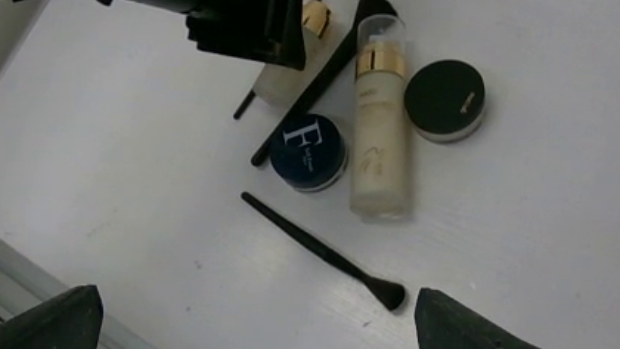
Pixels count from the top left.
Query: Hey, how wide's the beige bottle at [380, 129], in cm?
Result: 3.8 centimetres
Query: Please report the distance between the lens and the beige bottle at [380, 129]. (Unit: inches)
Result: 17.8 inches
